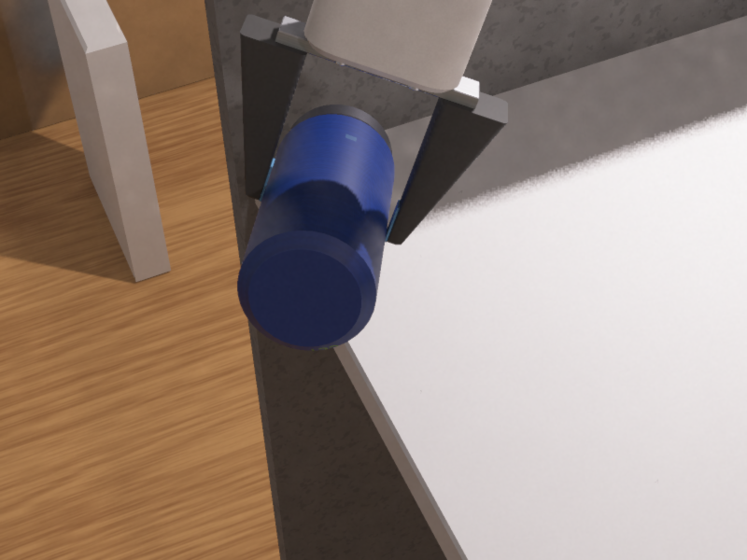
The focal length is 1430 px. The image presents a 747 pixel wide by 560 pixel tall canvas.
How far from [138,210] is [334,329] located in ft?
3.249

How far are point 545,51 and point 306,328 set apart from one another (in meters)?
0.358

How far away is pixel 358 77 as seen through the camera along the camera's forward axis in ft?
2.824

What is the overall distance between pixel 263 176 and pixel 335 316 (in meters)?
0.086

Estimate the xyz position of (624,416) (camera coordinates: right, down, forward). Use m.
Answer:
(0.133, 0.072, 0.755)

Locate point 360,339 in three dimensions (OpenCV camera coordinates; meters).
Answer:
(-0.007, 0.033, 0.792)

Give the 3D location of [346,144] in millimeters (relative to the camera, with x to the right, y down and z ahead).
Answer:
(-13, -66, 689)

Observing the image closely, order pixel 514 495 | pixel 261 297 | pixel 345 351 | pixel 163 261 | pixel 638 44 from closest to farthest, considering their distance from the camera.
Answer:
pixel 261 297 → pixel 514 495 → pixel 345 351 → pixel 638 44 → pixel 163 261

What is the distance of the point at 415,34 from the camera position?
0.607 metres

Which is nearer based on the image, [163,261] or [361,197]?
[361,197]

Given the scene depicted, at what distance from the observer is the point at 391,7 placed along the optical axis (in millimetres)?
602

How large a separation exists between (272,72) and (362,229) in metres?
0.081

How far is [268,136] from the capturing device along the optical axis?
65.6cm

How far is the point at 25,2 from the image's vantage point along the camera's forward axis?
66.82 inches

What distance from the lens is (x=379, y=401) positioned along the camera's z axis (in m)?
0.765

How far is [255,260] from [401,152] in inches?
11.41

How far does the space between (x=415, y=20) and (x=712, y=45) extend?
40.7cm

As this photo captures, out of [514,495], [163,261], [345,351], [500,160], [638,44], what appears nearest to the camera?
[514,495]

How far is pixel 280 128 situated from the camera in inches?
25.70

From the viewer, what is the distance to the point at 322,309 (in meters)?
0.624

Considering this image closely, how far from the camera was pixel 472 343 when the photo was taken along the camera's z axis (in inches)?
31.07

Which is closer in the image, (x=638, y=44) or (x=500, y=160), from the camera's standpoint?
(x=500, y=160)

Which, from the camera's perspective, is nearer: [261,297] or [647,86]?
[261,297]
